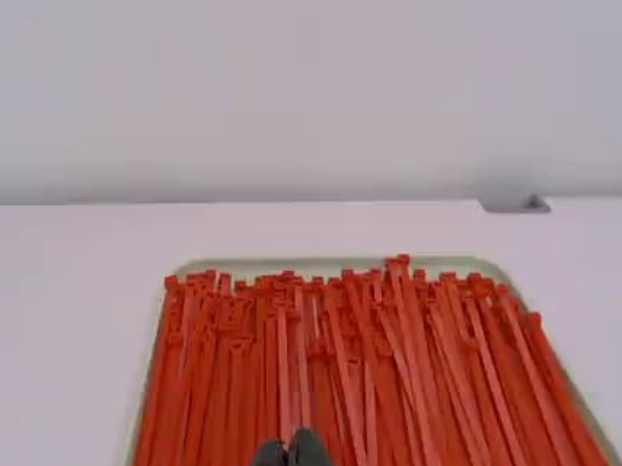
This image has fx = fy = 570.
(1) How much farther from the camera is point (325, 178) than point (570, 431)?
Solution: 26.6 centimetres
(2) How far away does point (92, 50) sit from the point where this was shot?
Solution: 50.3 centimetres
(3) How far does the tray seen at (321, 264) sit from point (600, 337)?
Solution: 20.9 centimetres
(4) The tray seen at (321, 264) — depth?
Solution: 45.8 centimetres
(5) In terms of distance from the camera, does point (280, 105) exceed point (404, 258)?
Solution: yes
